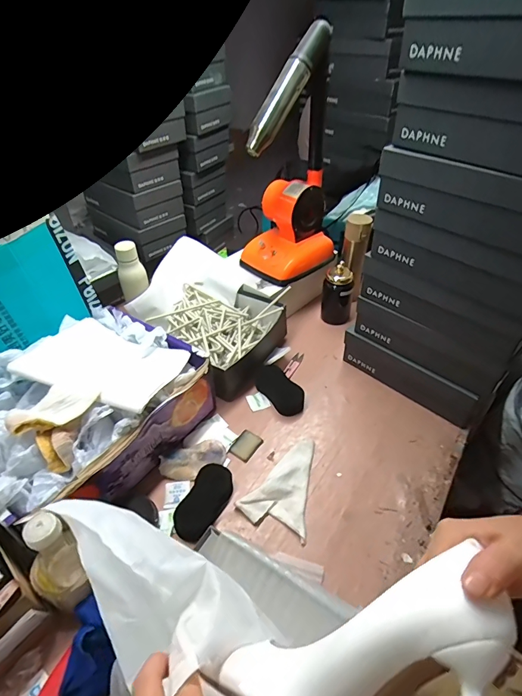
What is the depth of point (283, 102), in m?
0.791
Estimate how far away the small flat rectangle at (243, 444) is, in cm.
77.3
